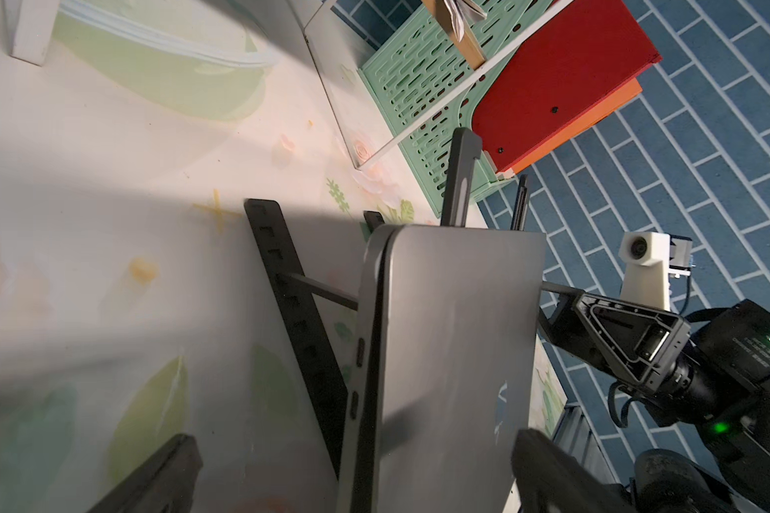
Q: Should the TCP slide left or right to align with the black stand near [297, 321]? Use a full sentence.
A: Relative to the end effector, the black stand near [297, 321] falls on the left.
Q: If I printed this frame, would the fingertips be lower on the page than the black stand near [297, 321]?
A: Yes.
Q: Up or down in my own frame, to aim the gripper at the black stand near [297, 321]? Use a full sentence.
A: In the gripper frame, pointing straight at the black stand near [297, 321] requires the gripper to move down.
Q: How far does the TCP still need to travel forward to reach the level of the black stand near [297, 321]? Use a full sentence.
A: Along the gripper's pointing direction, the black stand near [297, 321] lies ahead of the fingertips by 11.3 cm.
